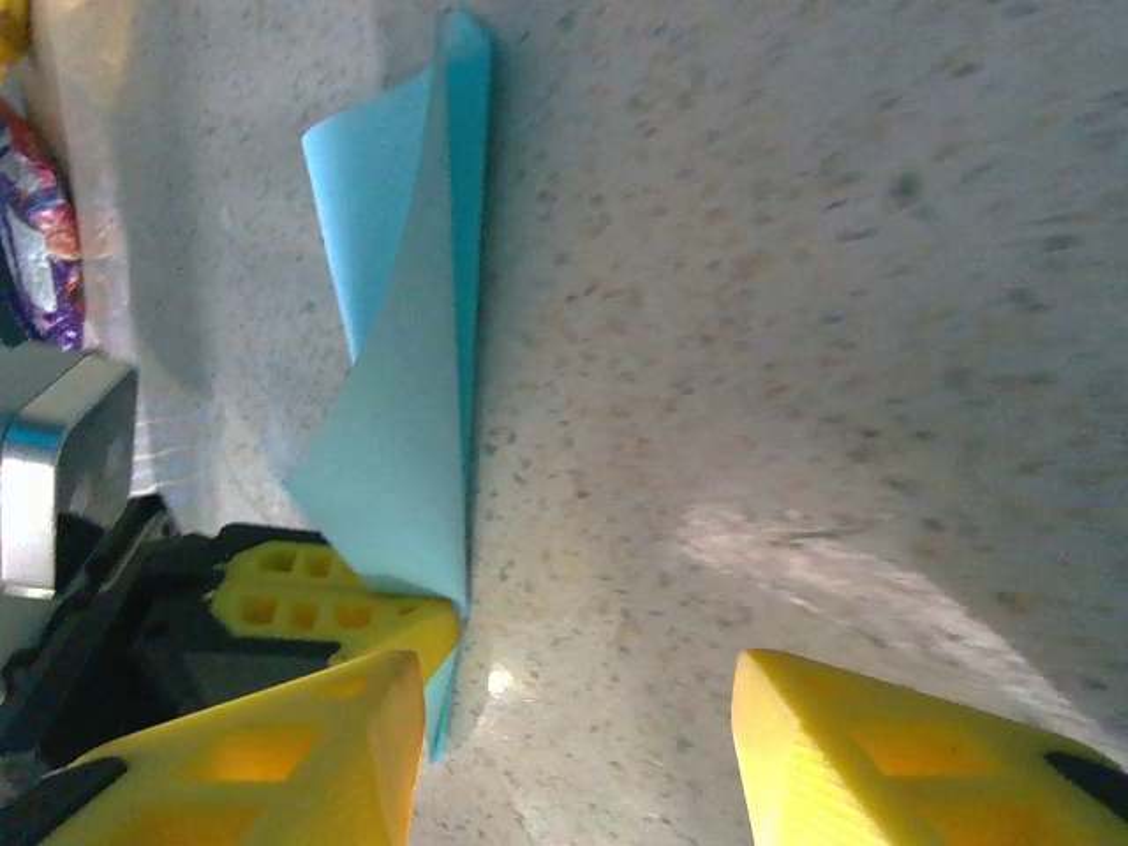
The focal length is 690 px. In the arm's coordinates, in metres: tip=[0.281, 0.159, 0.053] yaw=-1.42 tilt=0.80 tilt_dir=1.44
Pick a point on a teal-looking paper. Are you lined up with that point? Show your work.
Teal-looking paper: at (397, 166)
Going straight down, the gripper lands at: (754, 574)
Error right in the image ≈ -0.095 m
Error up in the image ≈ 0.077 m
Image right, in the arm's axes = (cos(yaw), sin(yaw)) = (cos(-1.42), sin(-1.42)) = (0.150, -0.989)
Image up, in the arm's axes = (-sin(yaw), cos(yaw)) = (0.989, 0.150)
Move = error right * image right + error up * image up = -0.095 * (0.150, -0.989) + 0.077 * (0.989, 0.150) = (0.062, 0.106) m
New position = tip + move = (0.281, 0.159) + (0.062, 0.106) = (0.343, 0.265) m
Distance to move = sqrt(0.062^2 + 0.106^2) = 0.123 m
Lined up (within 0.02 m)? 0.123 >= 0.02, so no
